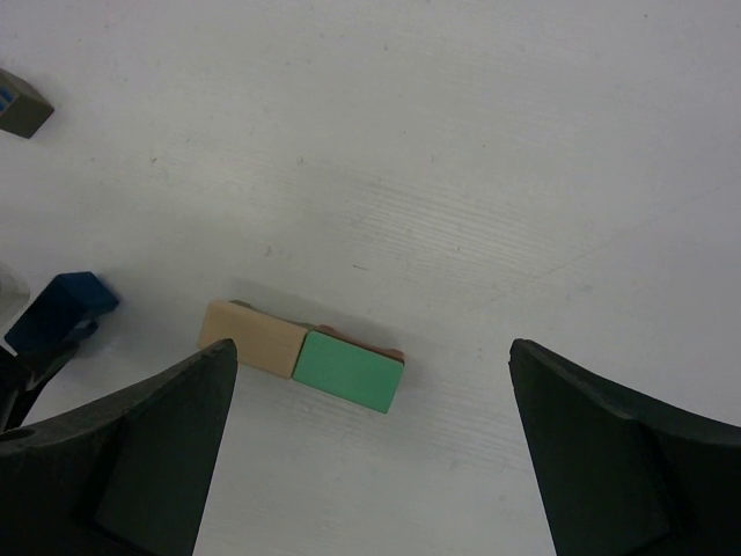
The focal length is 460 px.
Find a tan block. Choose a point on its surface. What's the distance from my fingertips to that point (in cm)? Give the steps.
Where the fingertips would meet: at (375, 340), depth ≈ 14.9 cm
Tan block: at (269, 342), depth ≈ 25.8 cm
Forward = object depth - fingertip depth = 25.8 - 14.9 = 10.9 cm
Right of the fingertips ≈ -6.1 cm
Down from the fingertips ≈ 1.4 cm
Total distance = √(forward² + right² + down²) = √(10.9² + (-6.1)² + 1.4²) = 12.6 cm
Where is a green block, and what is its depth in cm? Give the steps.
Pixel: (364, 377)
Edge pixels: (299, 354), (395, 389)
Size in the image = √((395 - 299)² + (389 - 354)²) = 102 px
Physical size ≈ 5.7 cm
Depth = focal length · physical size / size in the image = 460 · 5.7 / 102 = 25.7 cm
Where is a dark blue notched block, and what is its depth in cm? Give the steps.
Pixel: (75, 298)
Edge pixels: (38, 297), (84, 339)
Size in the image = √((84 - 38)² + (339 - 297)²) = 62 px
Physical size ≈ 3.7 cm
Depth = focal length · physical size / size in the image = 460 · 3.7 / 62 = 27.5 cm
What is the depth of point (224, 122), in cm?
29.7
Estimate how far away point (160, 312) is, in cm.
30.3
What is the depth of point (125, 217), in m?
0.302
